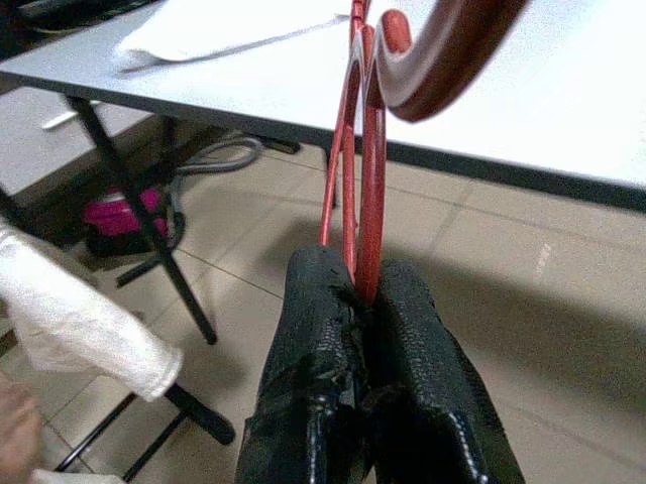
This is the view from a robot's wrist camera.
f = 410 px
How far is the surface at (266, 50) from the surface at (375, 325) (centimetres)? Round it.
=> 38 centimetres
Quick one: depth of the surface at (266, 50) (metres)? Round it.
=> 0.39 metres
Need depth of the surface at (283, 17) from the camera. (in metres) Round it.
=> 0.43 metres
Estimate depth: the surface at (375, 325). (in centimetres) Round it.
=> 7 centimetres
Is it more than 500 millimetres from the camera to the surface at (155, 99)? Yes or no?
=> no
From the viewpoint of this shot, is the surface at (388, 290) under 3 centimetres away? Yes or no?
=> no
